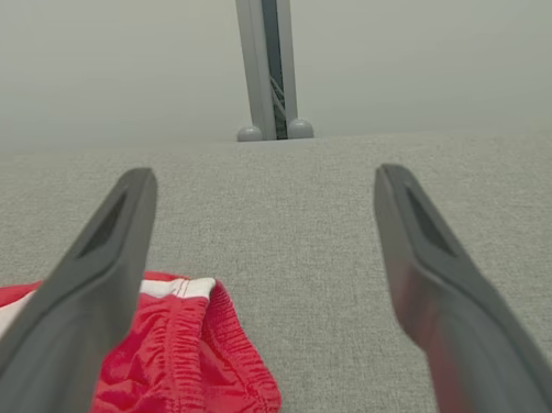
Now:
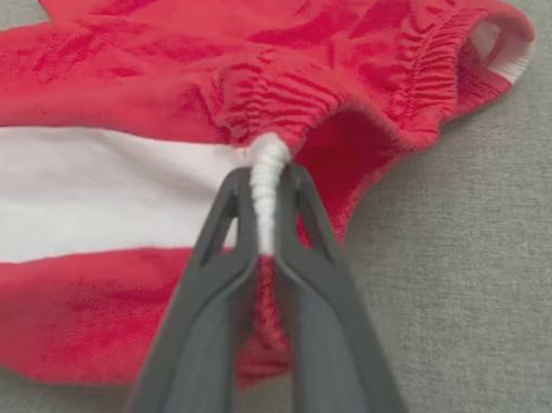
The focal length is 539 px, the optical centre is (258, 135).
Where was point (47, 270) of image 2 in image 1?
out of view
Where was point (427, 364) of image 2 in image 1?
out of view
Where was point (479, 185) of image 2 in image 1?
out of view
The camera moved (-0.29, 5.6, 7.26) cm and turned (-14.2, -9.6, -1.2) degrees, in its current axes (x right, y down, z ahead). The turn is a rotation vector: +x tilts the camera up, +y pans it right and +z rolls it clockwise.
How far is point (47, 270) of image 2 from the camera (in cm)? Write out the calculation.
Same point in image 1: out of view, so can't triangulate
Estimated depth: about 12.6 cm
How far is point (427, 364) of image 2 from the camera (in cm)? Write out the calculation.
Same point in image 1: out of view, so can't triangulate
Estimated depth: about 15.4 cm
